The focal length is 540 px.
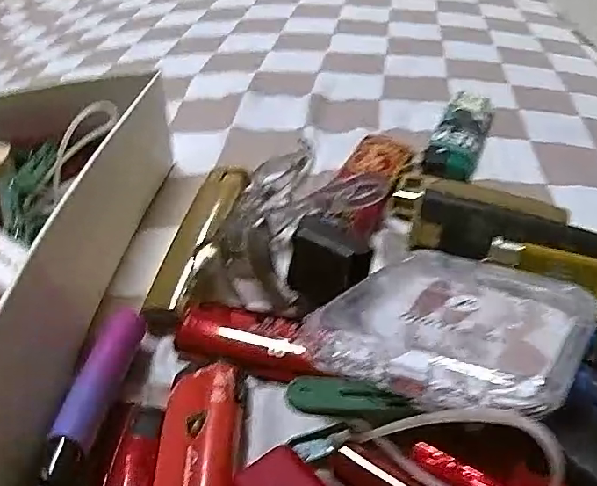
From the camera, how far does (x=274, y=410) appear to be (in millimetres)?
155

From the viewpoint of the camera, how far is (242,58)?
14.13 inches

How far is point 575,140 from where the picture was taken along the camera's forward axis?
0.874 feet

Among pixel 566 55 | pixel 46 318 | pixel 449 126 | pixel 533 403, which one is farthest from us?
pixel 566 55

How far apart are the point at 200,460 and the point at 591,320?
11.8cm

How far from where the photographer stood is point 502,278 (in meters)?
0.164

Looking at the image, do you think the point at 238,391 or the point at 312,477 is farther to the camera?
the point at 238,391

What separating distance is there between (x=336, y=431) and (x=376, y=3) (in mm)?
403

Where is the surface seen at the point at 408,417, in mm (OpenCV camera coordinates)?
(27, 43, 126)

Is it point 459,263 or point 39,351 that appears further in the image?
point 459,263

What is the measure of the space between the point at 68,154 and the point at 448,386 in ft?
0.629

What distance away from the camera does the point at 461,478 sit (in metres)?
0.119

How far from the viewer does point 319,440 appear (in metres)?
0.144

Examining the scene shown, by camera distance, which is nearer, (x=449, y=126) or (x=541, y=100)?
(x=449, y=126)

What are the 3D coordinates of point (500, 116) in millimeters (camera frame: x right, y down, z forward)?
(107, -75, 285)

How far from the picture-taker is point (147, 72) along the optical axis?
0.778 feet

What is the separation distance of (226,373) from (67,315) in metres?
0.060

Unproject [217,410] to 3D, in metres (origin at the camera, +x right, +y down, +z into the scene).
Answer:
(-0.024, 0.045, 0.146)

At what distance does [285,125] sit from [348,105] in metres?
0.039

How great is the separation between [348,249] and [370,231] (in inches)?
1.64

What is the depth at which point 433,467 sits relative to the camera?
4.82 inches

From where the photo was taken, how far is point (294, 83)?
319mm

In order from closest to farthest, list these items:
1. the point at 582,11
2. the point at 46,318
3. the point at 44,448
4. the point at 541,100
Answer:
the point at 44,448 → the point at 46,318 → the point at 541,100 → the point at 582,11
